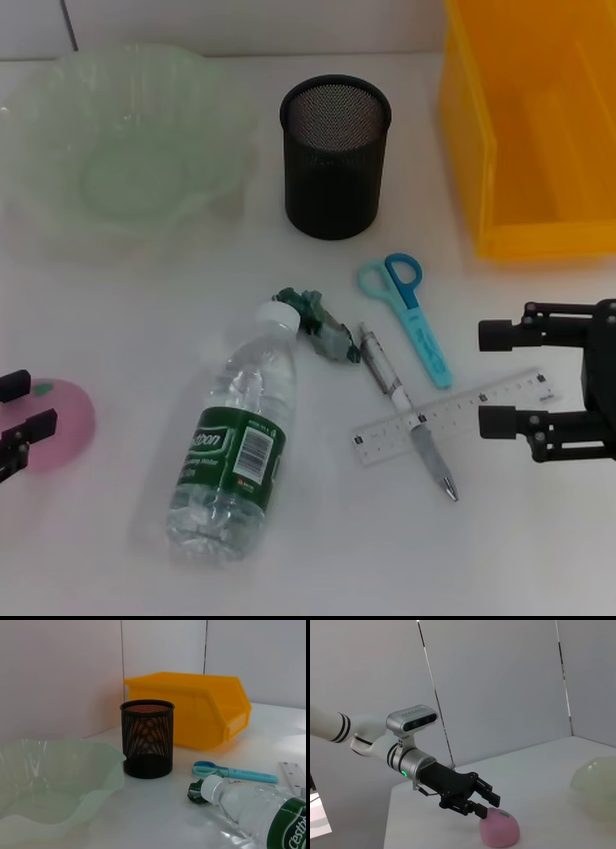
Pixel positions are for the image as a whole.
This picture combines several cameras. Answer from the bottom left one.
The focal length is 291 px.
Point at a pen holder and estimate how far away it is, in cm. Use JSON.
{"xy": [147, 739], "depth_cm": 41.0}
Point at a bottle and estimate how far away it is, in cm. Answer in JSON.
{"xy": [258, 811], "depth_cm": 26.8}
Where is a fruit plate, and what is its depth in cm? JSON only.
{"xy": [96, 782], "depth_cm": 41.6}
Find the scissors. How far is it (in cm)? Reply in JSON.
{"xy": [234, 772], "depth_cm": 43.1}
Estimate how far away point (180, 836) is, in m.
0.310
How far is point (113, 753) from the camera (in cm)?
39.3
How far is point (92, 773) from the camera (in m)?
0.428
